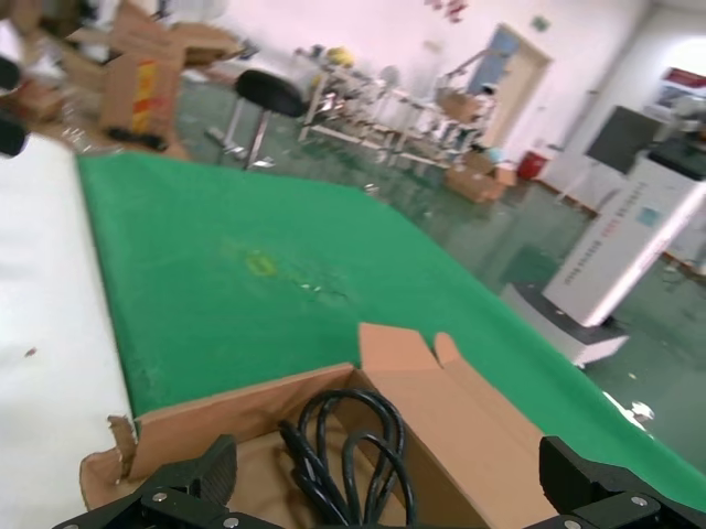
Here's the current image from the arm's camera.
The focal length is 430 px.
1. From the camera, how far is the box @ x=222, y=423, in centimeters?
Its depth is about 28.7 centimeters.
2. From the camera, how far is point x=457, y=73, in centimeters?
Its depth is about 512.8 centimeters.
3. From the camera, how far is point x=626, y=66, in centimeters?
Its depth is about 586.7 centimeters.
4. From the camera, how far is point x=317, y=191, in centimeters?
Its depth is about 84.8 centimeters.
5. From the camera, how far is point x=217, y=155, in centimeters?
Its depth is about 300.3 centimeters.
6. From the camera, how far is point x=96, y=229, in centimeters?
Its depth is about 46.7 centimeters.
